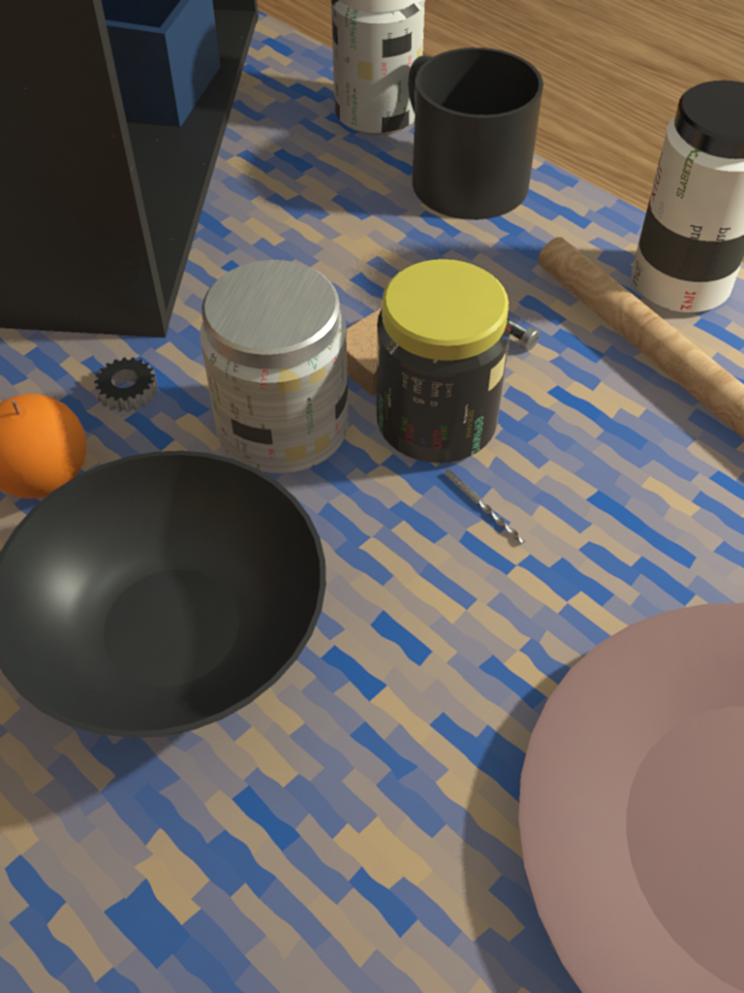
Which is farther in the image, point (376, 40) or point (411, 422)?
point (376, 40)

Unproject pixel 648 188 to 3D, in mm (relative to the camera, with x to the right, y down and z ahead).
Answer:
(504, -561, 1907)

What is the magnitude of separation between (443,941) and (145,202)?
55.5 cm

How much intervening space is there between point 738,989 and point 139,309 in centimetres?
51.4

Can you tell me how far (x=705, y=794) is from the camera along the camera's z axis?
0.507 meters

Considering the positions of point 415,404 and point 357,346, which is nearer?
point 415,404

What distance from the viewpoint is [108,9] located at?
2.843ft

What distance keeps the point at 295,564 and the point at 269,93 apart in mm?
500

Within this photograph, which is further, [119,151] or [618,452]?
[618,452]

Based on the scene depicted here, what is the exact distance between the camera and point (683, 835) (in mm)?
495

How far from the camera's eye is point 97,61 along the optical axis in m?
0.548

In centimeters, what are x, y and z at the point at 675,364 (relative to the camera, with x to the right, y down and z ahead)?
(19.3, -8.4, 66.3)

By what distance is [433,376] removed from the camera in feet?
1.880

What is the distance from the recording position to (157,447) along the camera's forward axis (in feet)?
2.122

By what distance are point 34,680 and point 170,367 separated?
0.251m

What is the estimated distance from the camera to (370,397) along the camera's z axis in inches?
26.47

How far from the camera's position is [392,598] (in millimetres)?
580
